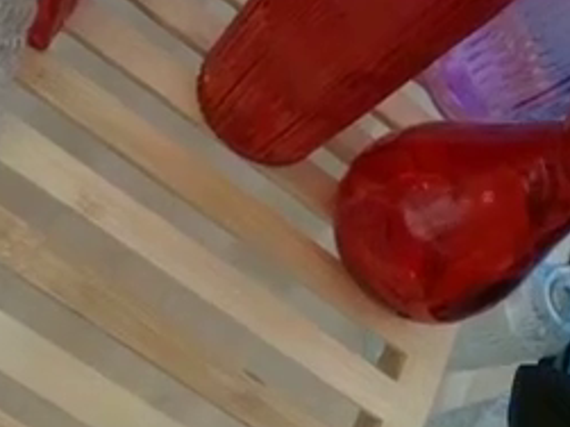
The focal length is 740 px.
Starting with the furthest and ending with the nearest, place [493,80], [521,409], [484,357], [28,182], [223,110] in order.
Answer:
[484,357] > [493,80] > [223,110] > [28,182] > [521,409]

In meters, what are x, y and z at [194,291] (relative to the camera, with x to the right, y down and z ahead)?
(-0.031, 0.026, 0.241)

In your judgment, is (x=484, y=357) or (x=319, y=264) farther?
(x=484, y=357)

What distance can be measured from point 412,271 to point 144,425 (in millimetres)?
102

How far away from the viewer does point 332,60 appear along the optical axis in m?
0.217

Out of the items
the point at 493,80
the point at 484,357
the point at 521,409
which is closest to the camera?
the point at 521,409

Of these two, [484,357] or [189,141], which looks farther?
[484,357]

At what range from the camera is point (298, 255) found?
0.265m

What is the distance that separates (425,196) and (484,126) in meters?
0.029

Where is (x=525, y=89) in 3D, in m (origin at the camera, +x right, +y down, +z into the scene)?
(0.091, -0.047, 0.302)

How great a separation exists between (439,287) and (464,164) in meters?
0.041

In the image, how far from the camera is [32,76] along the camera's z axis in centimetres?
23.1

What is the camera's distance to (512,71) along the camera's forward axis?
0.303 m

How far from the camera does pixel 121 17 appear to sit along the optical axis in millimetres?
261

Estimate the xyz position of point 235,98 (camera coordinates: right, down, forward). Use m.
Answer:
(-0.018, -0.038, 0.250)

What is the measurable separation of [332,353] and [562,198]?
0.293 feet

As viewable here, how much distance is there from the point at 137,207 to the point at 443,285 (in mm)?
104

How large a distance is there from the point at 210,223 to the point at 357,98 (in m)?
0.067

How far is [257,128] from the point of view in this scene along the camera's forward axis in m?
0.254

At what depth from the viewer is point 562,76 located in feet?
0.961

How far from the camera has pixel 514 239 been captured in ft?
0.781

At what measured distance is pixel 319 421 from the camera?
25.3 centimetres

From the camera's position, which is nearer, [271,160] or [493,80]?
[271,160]
